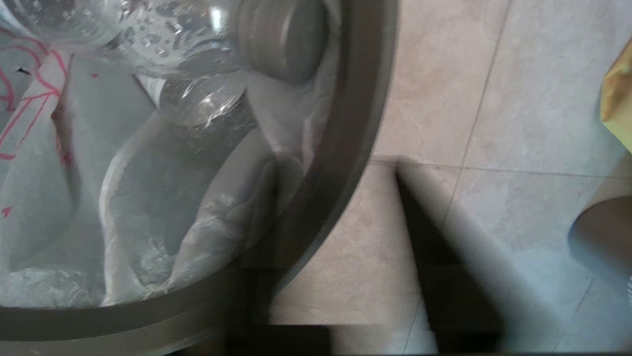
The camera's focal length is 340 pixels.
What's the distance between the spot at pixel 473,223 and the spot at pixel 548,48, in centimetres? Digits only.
24.9
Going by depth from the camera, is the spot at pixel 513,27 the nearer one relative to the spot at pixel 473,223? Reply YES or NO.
YES
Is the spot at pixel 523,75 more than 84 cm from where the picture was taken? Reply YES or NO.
NO
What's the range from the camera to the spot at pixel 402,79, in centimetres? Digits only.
39.9
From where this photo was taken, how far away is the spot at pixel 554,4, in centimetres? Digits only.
38.0
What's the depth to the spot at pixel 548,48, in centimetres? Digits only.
40.2
